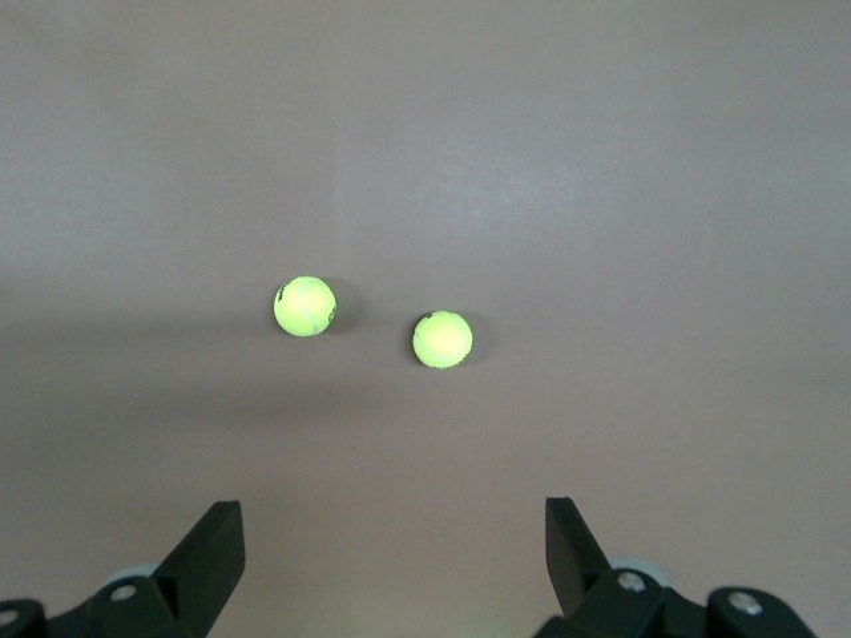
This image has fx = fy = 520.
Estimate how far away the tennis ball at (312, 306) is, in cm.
55.4
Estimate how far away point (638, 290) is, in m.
0.625
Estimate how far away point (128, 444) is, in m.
0.624
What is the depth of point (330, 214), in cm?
59.5
